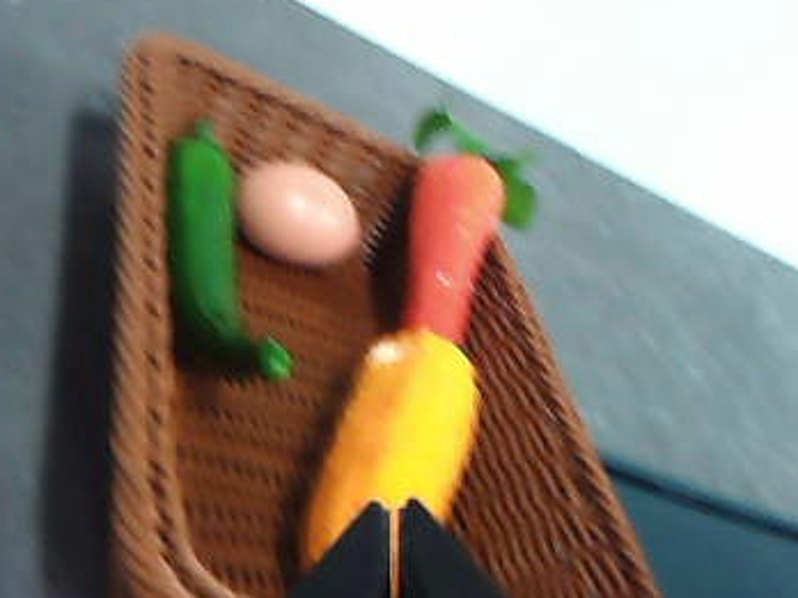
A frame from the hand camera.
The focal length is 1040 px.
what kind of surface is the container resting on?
it's sitting on a dull grey surface.

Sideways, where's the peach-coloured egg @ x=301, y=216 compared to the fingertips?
About 42 mm to the left, I think.

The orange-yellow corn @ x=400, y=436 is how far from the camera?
Close to 345 mm.

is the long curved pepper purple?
no, it's green

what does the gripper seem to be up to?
it looks like it's picking up or placing a yellow corn-like item in a basket of food items.

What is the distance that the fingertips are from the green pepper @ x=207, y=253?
My estimate: 283 mm.

